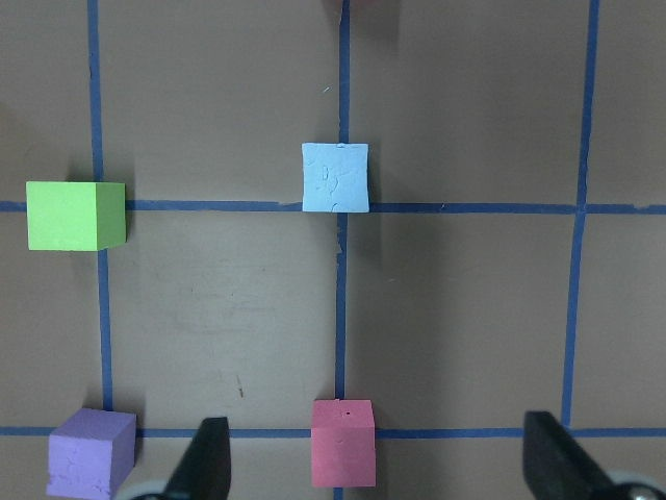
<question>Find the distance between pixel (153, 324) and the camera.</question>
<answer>49.3 centimetres.</answer>
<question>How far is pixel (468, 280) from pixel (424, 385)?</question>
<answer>12.0 centimetres.</answer>
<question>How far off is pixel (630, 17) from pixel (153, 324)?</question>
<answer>56.1 centimetres.</answer>
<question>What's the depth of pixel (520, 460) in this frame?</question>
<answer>51.7 centimetres.</answer>
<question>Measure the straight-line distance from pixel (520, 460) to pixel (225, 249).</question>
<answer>38.5 centimetres.</answer>
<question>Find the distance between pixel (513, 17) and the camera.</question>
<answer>46.5 centimetres.</answer>
